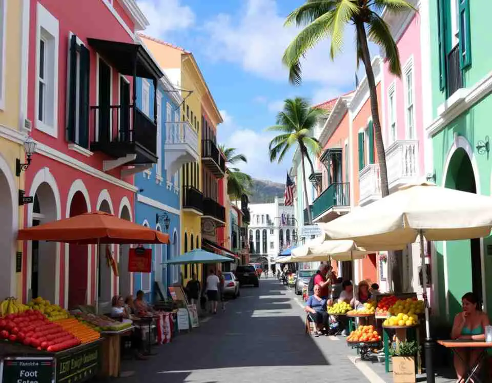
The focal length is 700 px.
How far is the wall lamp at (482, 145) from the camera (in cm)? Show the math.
Edges: (486, 135), (486, 154)
Actual span ≈ 27.8 cm
Apparent span = 154 - 135 = 19 px
Distance = focal length × actual span / apparent span = 700 × 27.8 / 19 = 1024.2 cm
